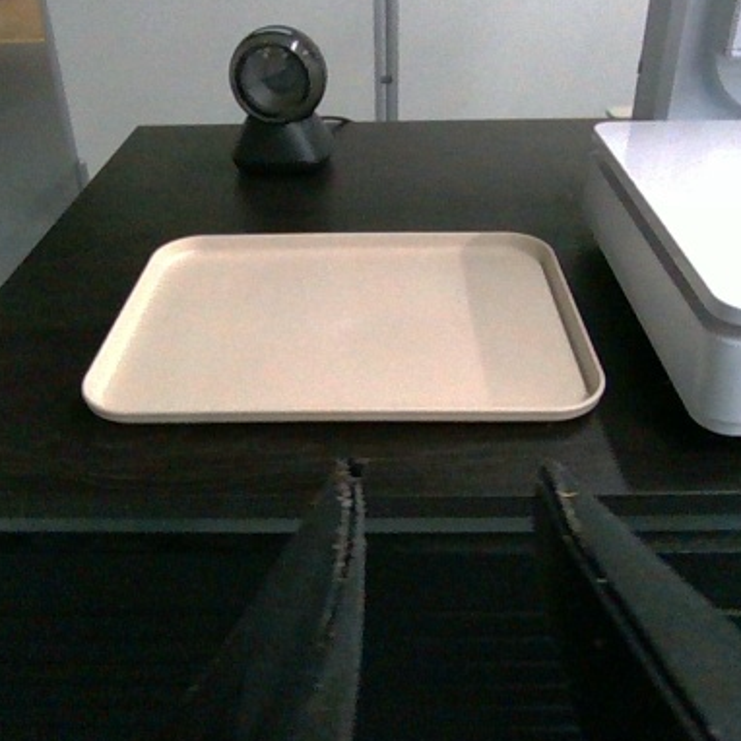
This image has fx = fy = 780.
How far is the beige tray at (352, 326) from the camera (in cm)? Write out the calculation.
Physical size ≈ 30.1 cm
Endpoints: (113, 328), (582, 326)
Apparent size = √((582 - 113)² + (328 - 326)²) = 469 px
Depth = focal length · physical size / apparent size = 780 · 30.1 / 469 = 50.1 cm
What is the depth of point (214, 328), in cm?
52.4
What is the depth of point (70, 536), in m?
0.403
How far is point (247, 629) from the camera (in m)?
0.070
